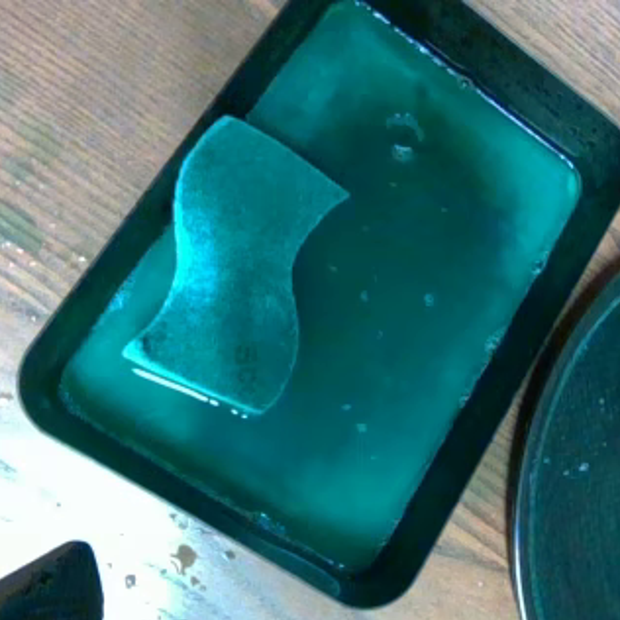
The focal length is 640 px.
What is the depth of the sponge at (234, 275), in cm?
27.7
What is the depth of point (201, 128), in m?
0.27
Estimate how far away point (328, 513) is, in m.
0.31
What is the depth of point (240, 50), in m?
0.32
